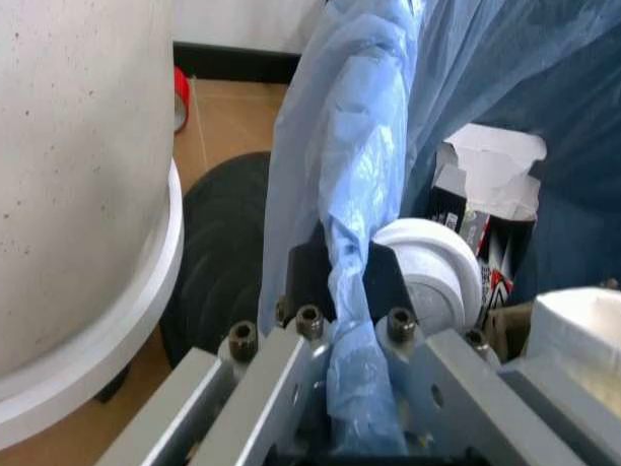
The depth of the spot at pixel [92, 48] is 17.9 centimeters.
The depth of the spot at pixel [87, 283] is 25.7 centimeters.
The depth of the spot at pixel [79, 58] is 17.4 centimeters.
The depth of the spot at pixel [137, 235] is 29.6 centimeters.
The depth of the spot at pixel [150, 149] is 26.7 centimeters.
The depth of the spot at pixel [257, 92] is 75.9 centimeters.
